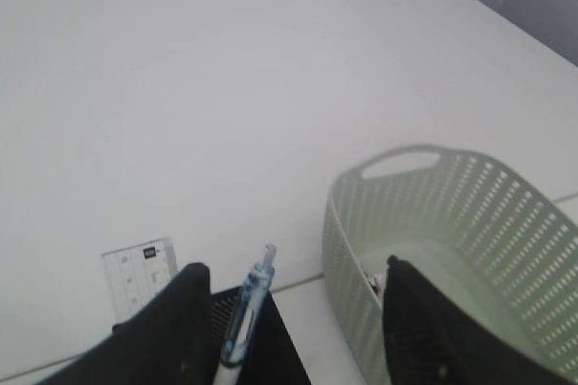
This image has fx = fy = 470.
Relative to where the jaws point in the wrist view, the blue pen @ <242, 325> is 0.075 meters down.
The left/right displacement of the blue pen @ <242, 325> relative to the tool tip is 0.025 meters to the left.
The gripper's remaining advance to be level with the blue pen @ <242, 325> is 0.080 meters.
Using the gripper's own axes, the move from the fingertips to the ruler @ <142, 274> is 0.066 meters to the left, 0.042 meters down and 0.073 meters forward.
